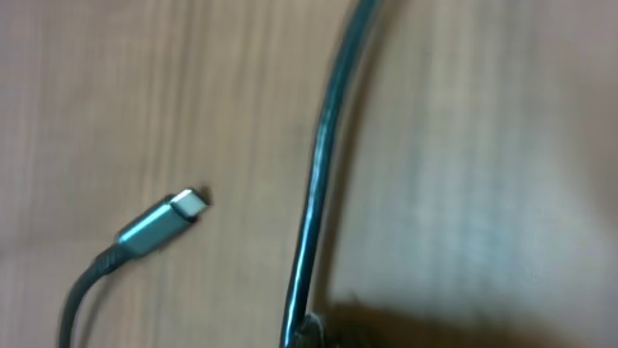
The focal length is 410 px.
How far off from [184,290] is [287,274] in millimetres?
41

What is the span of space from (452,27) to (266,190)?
0.208ft

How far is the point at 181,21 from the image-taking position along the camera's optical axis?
14.4 cm

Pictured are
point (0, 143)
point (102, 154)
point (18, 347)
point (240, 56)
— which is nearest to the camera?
point (240, 56)

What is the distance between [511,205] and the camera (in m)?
0.081

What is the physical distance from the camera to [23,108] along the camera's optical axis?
20.3 centimetres

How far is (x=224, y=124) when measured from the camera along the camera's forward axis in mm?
129

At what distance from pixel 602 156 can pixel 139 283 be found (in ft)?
0.461

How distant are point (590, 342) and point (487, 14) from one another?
69 millimetres

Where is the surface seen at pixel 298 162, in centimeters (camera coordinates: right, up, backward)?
(-0.2, 0.3, -11.2)

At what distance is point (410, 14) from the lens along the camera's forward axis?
9.8 cm

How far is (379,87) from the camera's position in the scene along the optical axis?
10.1 centimetres

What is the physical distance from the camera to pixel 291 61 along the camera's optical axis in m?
0.117

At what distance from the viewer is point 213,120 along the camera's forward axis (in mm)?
132

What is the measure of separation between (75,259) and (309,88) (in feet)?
0.401

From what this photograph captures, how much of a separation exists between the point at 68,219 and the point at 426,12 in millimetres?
158

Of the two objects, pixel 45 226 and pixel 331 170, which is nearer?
pixel 331 170

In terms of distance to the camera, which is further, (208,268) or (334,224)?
(208,268)

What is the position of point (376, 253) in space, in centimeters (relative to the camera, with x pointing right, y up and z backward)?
(1.6, -1.9, -9.7)

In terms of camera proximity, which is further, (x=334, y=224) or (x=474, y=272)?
(x=334, y=224)

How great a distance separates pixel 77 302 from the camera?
0.536 ft

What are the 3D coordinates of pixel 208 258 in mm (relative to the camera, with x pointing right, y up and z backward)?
(-31, -26, -128)

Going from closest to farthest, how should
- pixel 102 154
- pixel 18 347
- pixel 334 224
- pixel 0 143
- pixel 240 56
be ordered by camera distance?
pixel 334 224 → pixel 240 56 → pixel 102 154 → pixel 18 347 → pixel 0 143
